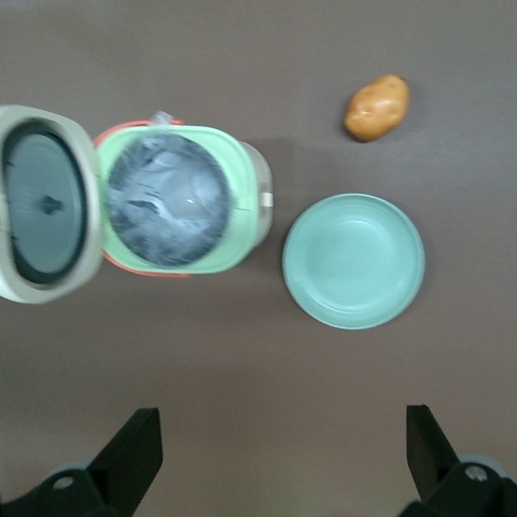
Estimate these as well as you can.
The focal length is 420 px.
How far is the lid seen at x=32, y=212 beyond where the jaws currently end, along the gripper axis?
Options: 9.0 inches | 18.4 inches
9.0 inches
Quick one: is the lid seen at x=32, y=212 leftward of the tool tip?
Options: Yes | No
Yes
which way in the cam pic up or down so the jaws face the lid seen at x=32, y=212
Options: up | down
up
